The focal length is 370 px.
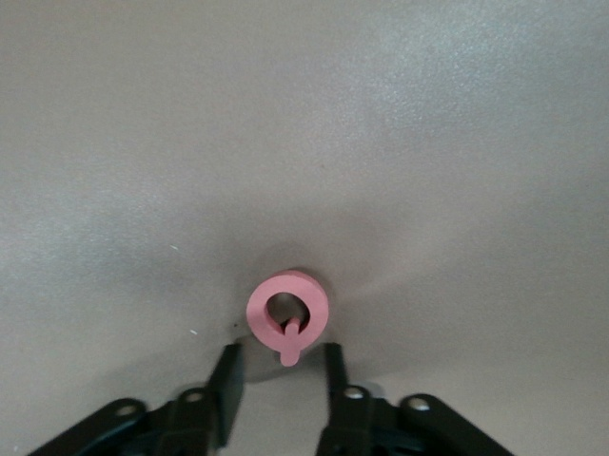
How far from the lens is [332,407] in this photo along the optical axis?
4.38 inches

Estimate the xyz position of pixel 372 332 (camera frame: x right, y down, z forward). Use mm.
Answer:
(28, 43, 156)

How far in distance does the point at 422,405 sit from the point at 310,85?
0.383 ft

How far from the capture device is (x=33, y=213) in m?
0.153

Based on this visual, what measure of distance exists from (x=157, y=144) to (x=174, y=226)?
0.033 metres

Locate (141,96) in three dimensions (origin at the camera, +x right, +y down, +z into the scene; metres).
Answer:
(-0.065, -0.053, 0.144)

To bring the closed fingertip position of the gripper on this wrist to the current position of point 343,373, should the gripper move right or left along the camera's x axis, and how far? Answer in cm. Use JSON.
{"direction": "right", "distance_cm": 2.4}

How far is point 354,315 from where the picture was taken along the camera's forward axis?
15.5 centimetres

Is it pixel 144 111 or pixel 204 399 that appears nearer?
pixel 204 399

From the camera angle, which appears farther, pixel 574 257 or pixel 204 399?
pixel 574 257

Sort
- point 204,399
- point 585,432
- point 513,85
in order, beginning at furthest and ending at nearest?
point 585,432
point 513,85
point 204,399

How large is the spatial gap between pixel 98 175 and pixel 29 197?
3.2 cm

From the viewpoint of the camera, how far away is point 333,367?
0.447 feet

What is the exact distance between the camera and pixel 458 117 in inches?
5.55

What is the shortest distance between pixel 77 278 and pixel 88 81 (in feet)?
0.269

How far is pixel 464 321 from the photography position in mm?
153

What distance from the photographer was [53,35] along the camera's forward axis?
142 millimetres

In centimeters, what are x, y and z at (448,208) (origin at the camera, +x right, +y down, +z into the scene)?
(5.6, -0.8, 14.6)

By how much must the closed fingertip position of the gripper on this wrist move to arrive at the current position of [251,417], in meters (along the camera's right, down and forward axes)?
(-0.014, 0.025, 0.000)

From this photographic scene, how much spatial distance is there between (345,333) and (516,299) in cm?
7.2

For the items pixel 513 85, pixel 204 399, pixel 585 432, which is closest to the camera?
pixel 204 399

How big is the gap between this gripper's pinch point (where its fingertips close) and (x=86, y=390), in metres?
0.090

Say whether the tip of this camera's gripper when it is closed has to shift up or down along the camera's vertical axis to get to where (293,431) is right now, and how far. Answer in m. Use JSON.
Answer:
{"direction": "down", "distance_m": 0.031}

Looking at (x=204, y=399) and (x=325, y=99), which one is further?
(x=325, y=99)

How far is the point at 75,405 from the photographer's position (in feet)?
0.548

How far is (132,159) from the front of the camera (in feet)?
0.486

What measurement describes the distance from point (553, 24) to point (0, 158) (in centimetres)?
22.3
